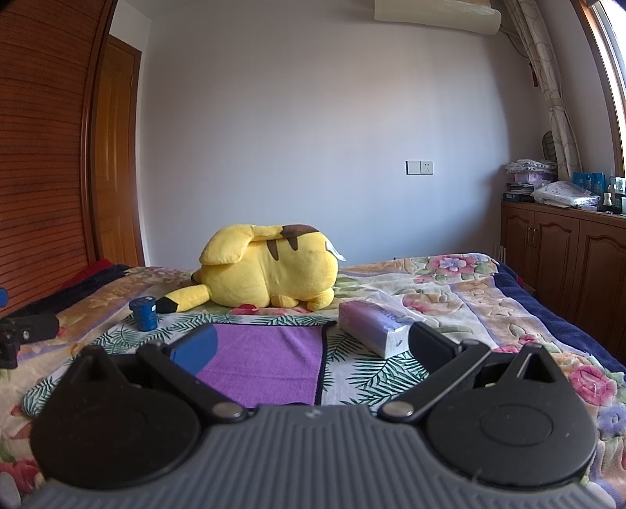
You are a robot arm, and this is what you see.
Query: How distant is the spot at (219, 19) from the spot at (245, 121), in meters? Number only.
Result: 0.91
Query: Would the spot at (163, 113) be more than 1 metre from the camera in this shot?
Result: yes
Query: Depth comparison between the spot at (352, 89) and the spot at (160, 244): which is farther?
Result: spot at (160, 244)
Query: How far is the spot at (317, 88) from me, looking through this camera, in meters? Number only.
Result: 1.55
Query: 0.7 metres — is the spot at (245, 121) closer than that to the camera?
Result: no
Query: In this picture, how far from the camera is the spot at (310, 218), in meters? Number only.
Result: 1.73
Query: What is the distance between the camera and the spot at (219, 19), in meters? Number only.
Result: 1.47
